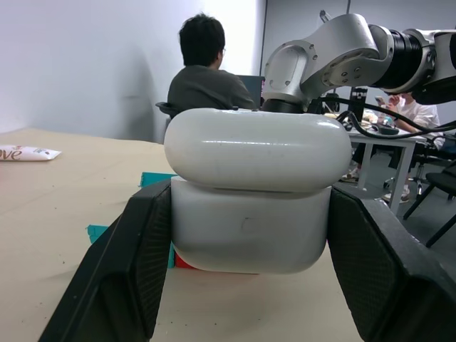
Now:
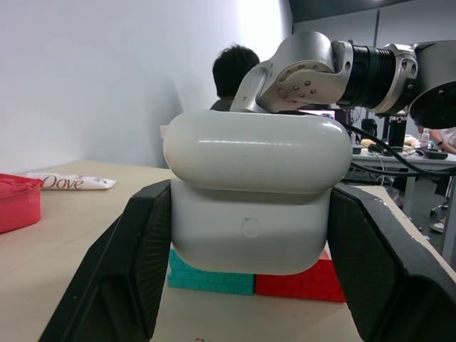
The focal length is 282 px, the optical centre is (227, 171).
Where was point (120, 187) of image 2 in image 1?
[65, 160]
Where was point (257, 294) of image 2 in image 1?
[177, 265]
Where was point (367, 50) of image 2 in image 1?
moved
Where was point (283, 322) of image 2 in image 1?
[194, 291]
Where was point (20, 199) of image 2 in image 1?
out of view
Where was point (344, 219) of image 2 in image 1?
on the gripper
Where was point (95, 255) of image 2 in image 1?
on the gripper
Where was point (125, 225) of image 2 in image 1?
on the gripper
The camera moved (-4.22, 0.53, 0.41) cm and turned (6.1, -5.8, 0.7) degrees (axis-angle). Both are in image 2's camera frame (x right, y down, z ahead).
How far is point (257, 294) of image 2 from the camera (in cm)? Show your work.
Match in image 1: (177, 265)
Lens distortion: small
Corrected for the turn = (177, 265) rotated by (-6.1, 5.8, -0.7) degrees = (206, 299)
Shift in x = 206 - 257 = -51 px
Pixels from centre = 206 - 227 = -21 px
Depth = (focal length * move right - pixels from centre * move ahead) / shift = (282 * (-4.22) - (-21) * 0.41) / (-51) = (-1190.04 - (-8.61)) / (-51) = -1181.43 / (-51) = 23.2 cm
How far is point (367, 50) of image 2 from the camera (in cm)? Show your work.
Match in image 1: it moved, so can't triangulate
Depth: about 25.1 cm
